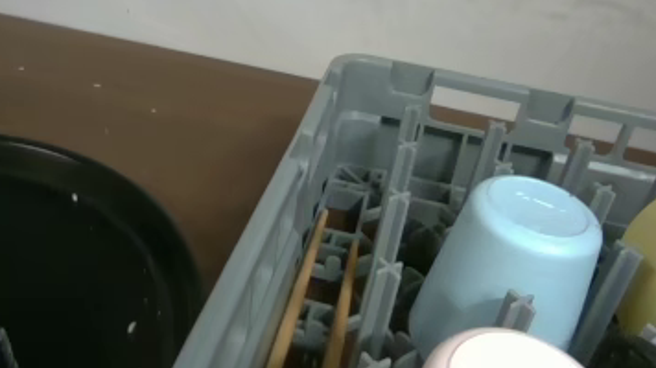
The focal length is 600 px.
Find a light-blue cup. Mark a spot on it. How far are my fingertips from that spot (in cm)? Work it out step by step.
Where the fingertips would meet: at (297, 361), depth ~ 9.5 cm
Light-blue cup: at (522, 243), depth ~ 24.1 cm
Forward = object depth - fingertip depth = 24.1 - 9.5 = 14.6 cm
Right of the fingertips ~ 9.1 cm
Down from the fingertips ~ 0.7 cm
Straight-line distance = sqrt(forward**2 + right**2 + down**2) = sqrt(14.6**2 + 9.1**2 + 0.7**2) = 17.2 cm
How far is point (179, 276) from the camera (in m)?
0.336
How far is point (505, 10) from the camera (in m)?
0.563
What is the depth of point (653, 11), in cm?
53.2
